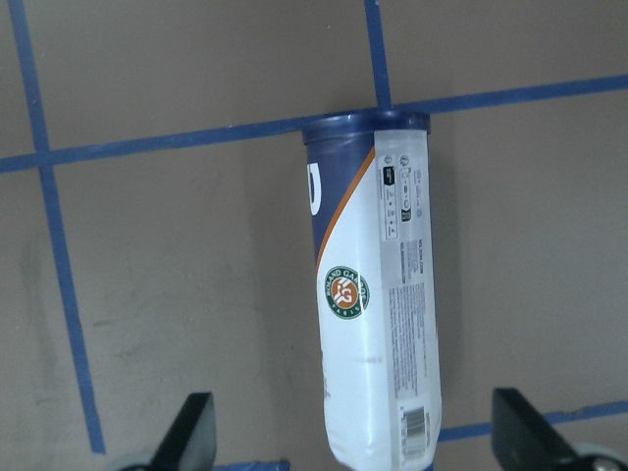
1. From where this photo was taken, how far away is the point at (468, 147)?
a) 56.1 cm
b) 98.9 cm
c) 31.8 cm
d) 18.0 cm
c)
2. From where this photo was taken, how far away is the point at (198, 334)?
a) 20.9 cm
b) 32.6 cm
b)
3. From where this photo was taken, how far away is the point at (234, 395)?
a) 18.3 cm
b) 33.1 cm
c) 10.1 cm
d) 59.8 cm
b)
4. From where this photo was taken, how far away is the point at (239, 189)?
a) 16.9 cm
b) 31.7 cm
b)
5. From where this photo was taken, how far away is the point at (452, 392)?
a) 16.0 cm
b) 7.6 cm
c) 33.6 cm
c)
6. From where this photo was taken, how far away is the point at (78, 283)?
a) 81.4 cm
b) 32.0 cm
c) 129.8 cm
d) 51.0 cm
b)
